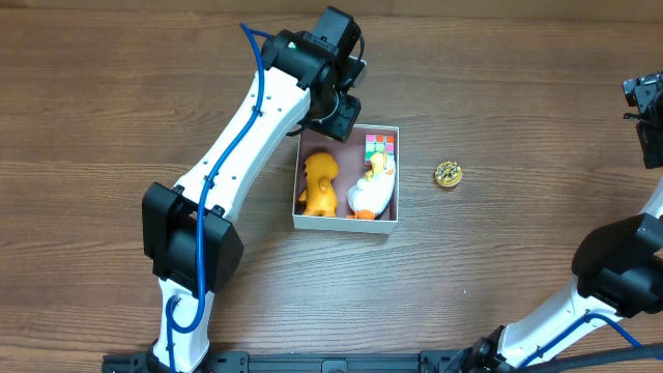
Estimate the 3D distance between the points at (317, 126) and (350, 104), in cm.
6.0
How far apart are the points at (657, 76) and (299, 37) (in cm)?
55.3
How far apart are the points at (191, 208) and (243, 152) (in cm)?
8.4
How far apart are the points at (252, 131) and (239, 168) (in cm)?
4.3
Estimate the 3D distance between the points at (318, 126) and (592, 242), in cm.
39.2
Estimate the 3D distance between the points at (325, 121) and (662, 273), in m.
0.454
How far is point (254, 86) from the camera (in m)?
0.521
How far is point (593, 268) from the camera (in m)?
0.518
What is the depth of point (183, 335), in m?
0.598
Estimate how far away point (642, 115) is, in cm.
68.9
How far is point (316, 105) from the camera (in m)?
0.638
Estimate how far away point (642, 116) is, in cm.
68.9
